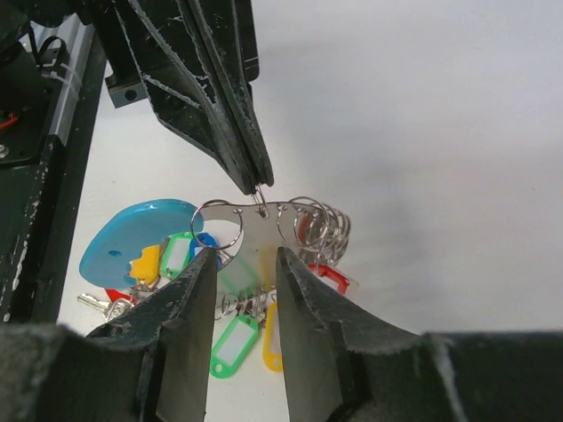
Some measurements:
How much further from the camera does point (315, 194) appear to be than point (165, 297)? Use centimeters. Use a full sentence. With point (165, 297) set to zero depth, point (315, 194) sits at 26.1cm.
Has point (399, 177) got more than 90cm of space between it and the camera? No.
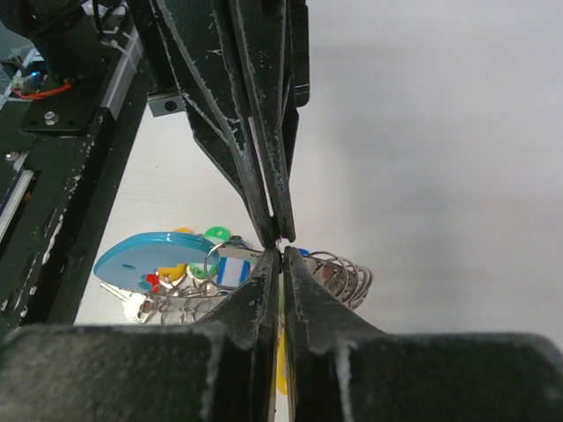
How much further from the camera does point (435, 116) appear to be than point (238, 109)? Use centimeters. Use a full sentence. With point (238, 109) set to zero depth, point (435, 116) sits at 25.9cm.
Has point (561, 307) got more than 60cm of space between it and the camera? No.
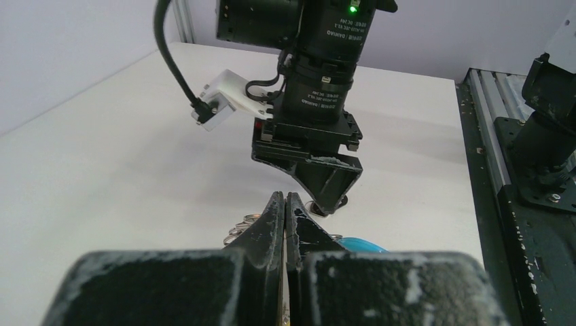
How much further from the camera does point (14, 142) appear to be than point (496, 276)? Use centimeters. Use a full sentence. With point (496, 276) set to zero depth, point (14, 142) sits at 14.2cm.
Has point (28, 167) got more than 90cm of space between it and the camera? No.
